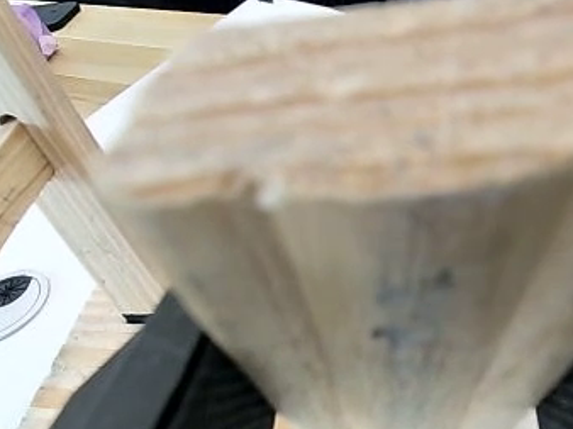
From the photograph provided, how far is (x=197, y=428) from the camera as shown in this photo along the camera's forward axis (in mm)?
65

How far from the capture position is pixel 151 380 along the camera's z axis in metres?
0.07

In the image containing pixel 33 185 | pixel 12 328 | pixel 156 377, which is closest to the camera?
pixel 156 377

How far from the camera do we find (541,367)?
6.1 cm

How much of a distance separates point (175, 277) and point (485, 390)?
0.04 m

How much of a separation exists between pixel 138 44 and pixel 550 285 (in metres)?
0.73

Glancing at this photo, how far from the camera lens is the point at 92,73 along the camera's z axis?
2.207 ft

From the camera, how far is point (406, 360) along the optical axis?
0.06 meters

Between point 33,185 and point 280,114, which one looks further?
point 33,185

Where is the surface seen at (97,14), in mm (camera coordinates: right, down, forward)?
(-271, -296, 823)

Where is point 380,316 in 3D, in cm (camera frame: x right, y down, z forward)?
(1.0, 1.1, 5.7)

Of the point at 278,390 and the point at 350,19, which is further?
the point at 278,390

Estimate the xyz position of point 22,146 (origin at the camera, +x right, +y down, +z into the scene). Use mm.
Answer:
(-86, -23, 194)

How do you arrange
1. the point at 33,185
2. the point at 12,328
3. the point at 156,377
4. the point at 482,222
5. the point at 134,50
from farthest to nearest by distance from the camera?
1. the point at 134,50
2. the point at 12,328
3. the point at 33,185
4. the point at 156,377
5. the point at 482,222

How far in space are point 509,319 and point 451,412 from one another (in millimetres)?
28

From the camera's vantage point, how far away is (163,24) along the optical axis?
741 mm

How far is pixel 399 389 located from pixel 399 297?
0.074 feet

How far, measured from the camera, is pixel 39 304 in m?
0.39

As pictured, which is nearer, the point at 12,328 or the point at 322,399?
the point at 322,399

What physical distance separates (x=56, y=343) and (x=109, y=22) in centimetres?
56.5

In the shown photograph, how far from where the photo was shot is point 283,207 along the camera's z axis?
1.84 inches

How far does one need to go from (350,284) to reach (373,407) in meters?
0.03

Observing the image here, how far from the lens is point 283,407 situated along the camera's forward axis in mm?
83
